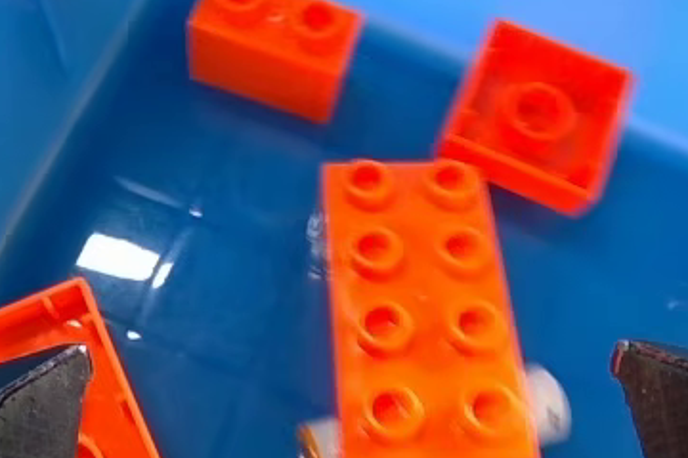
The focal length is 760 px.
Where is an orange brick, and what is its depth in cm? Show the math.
Position in the image: (430, 382)
Endpoints: (332, 328), (512, 315)
Span in pixels = √((512 − 332)² + (328 − 315)²) = 180 px
Physical span ≈ 3.1 cm
Depth = focal length × physical span ÷ span in pixels = 760 × 3.1 ÷ 180 = 13.1 cm
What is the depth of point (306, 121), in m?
0.169
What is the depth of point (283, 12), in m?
0.158
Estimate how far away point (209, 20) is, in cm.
15.6
